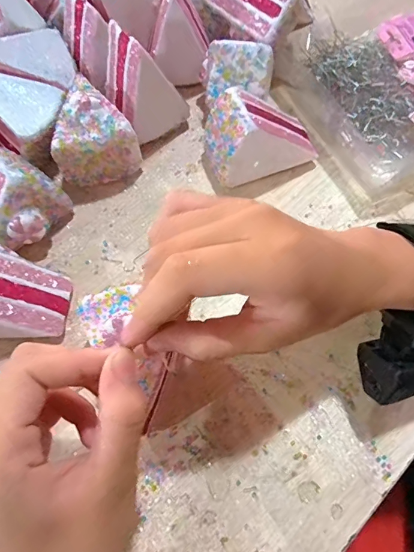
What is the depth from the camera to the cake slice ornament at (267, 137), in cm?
33.1
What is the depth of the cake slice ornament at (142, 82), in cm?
34.4
